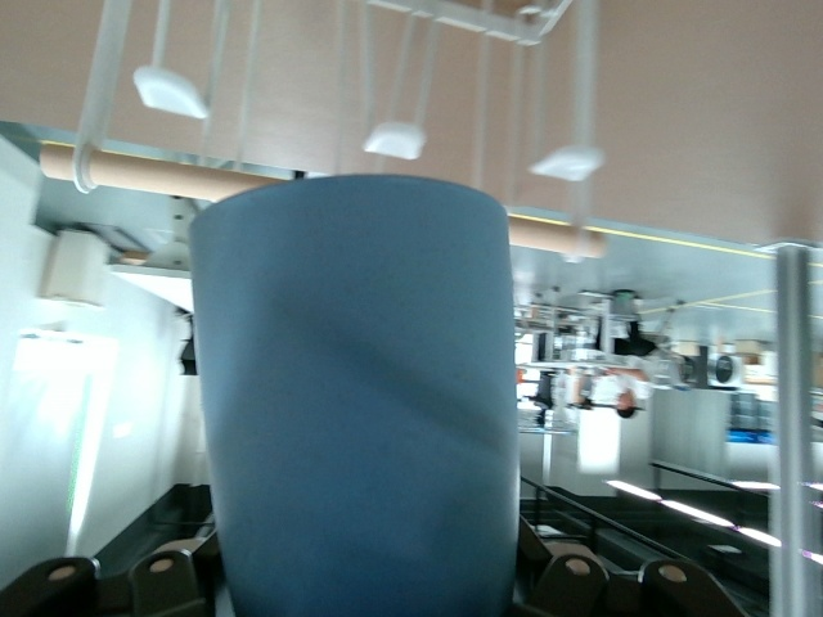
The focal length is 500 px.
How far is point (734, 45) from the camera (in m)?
0.342
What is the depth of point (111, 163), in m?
0.203
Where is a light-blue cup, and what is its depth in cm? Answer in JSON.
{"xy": [355, 320], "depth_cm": 8.9}
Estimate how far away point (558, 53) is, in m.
0.360
